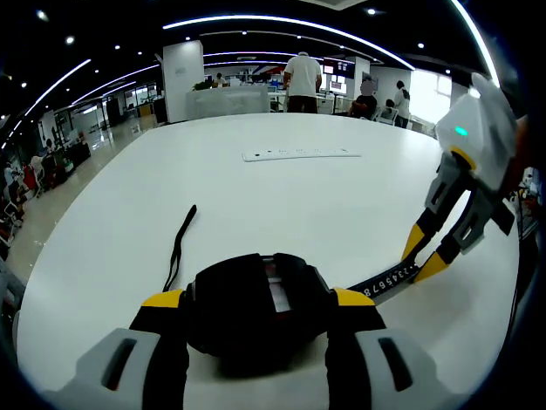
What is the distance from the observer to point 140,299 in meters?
0.126

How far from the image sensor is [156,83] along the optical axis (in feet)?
12.350

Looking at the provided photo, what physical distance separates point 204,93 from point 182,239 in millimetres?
940

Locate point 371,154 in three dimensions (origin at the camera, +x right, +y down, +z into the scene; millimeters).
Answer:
(280, -144, 457)

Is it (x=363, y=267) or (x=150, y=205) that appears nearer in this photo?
(x=363, y=267)

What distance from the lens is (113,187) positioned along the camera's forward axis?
0.956ft

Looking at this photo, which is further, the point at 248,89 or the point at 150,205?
the point at 248,89

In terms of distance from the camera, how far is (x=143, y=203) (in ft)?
0.808

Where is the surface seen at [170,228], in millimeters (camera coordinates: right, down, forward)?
(-131, 29, 208)

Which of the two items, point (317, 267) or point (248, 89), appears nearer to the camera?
point (317, 267)

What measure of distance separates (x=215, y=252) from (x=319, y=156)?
1.065 ft

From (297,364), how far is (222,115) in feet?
3.405

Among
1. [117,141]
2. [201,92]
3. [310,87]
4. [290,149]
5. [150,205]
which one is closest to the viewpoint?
[150,205]

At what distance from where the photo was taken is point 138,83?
11.431 feet

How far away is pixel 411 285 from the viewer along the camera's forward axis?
0.146 metres

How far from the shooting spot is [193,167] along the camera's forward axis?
35.1 centimetres

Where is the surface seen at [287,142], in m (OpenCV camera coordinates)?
(0.040, -0.169, 0.479)

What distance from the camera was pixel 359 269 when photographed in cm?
16.9

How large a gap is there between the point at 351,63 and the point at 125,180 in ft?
13.494

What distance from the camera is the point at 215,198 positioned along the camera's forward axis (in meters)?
0.262

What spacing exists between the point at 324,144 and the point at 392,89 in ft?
20.458

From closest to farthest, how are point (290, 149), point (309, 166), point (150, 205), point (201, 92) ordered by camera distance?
point (150, 205), point (309, 166), point (290, 149), point (201, 92)

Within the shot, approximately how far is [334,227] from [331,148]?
31.1 cm
